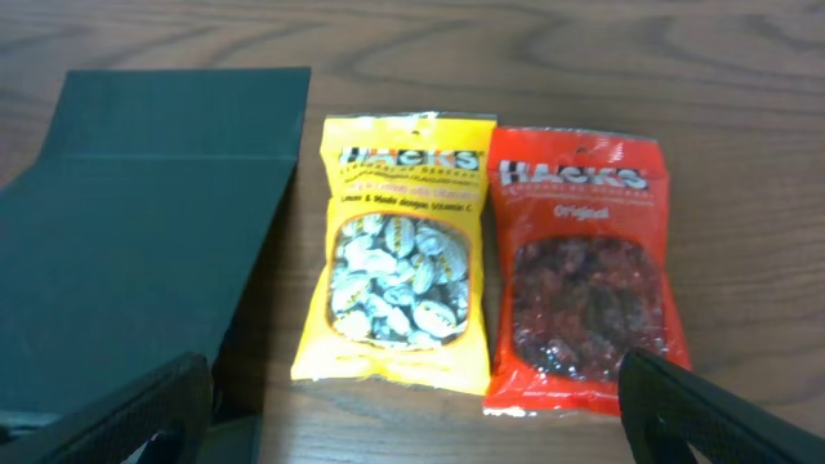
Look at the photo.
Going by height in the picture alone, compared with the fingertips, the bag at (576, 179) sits higher.
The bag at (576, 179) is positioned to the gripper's right.
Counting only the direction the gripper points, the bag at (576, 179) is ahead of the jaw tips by 0.171 meters.
